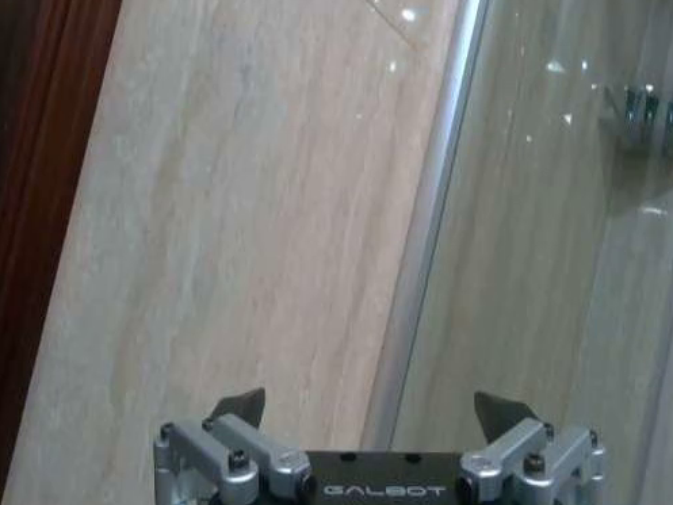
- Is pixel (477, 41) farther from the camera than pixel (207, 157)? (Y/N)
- Y
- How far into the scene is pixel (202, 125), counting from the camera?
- ~53.8 centimetres
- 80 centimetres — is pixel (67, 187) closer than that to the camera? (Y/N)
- Y
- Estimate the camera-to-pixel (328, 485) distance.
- ~14.5 centimetres
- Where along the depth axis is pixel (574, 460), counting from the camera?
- ~14.7 centimetres
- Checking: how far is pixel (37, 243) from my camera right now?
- ~43.4 centimetres
